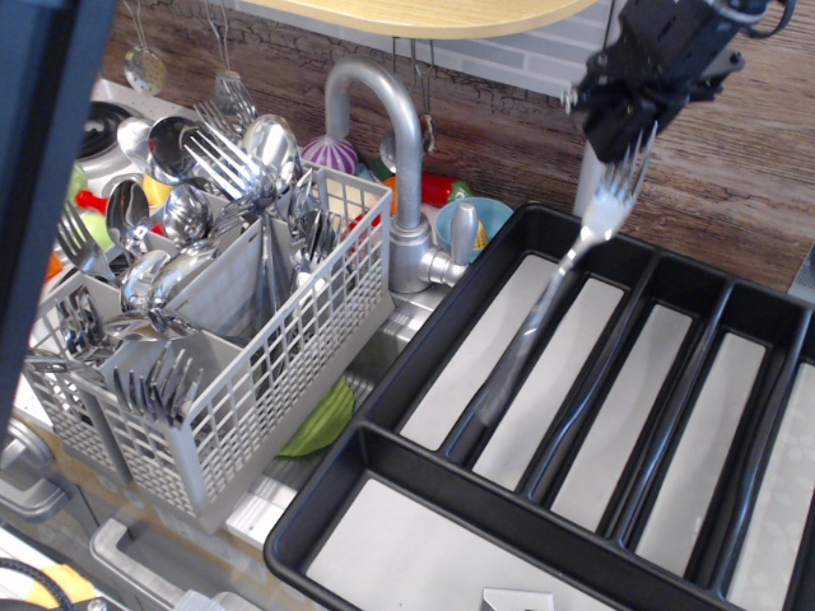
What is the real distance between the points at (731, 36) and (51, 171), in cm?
33.8
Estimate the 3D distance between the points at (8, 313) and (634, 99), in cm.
33.2
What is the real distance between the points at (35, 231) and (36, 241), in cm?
0.2
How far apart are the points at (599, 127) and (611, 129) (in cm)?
1.0
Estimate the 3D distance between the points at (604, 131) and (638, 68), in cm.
5.3
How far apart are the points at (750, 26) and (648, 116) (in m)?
0.066
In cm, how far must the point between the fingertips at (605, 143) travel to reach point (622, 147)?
1.0
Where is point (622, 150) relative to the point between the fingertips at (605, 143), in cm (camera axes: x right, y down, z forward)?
0.9, 0.5, -0.3
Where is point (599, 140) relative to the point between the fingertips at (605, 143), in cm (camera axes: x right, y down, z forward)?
-0.6, 0.1, -1.1
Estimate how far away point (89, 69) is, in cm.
12.3
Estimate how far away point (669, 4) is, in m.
0.368
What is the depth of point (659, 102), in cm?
41.0
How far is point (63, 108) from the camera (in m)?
0.124
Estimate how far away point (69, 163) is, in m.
0.130
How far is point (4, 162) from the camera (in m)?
0.122
